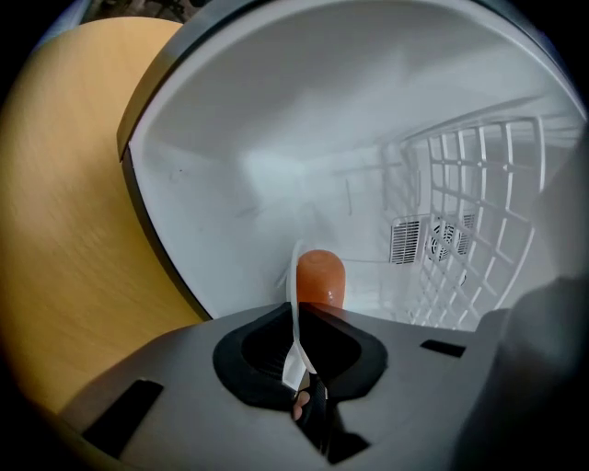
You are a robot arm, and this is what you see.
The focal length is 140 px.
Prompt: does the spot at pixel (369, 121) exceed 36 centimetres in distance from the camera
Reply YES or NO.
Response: NO.

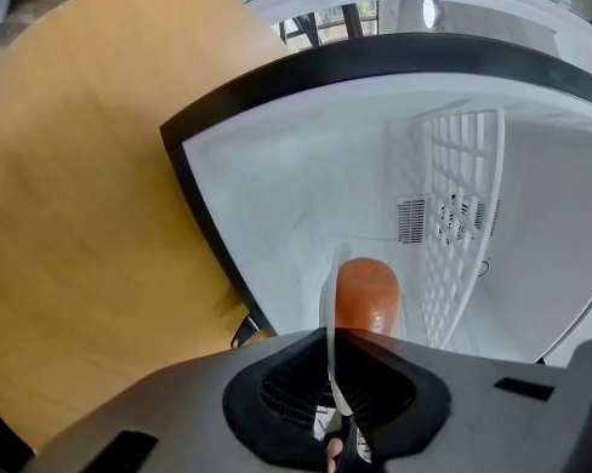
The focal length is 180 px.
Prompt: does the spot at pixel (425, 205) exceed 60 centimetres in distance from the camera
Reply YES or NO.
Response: NO.

